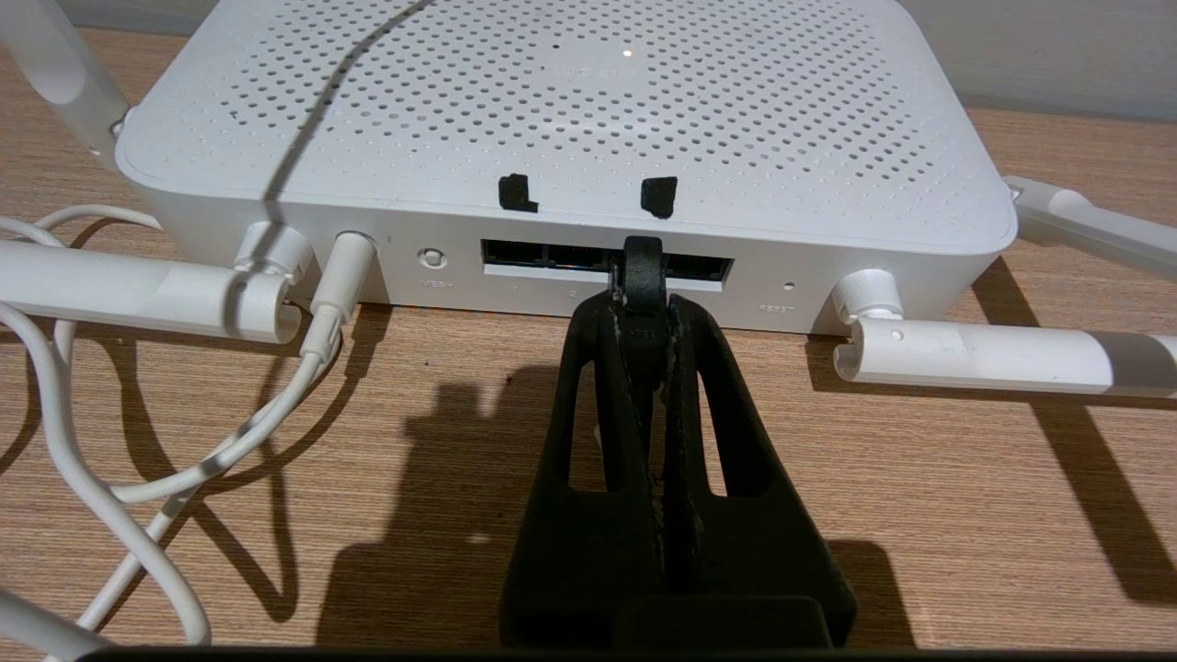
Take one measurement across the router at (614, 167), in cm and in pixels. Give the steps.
Actual size ≈ 21.8 cm
Opposite edges: (118, 167), (994, 167)
Apparent size = 994 - 118 = 876 px
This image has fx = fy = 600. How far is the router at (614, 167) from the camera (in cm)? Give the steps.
Distance from the camera = focal length · actual size / apparent size = 600 · 21.8 / 876 = 14.9 cm
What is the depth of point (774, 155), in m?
0.151
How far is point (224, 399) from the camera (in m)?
0.155
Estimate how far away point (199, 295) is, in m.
0.126
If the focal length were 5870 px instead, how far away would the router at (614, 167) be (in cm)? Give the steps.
Distance from the camera = focal length · actual size / apparent size = 5870 · 21.8 / 876 = 146.1 cm
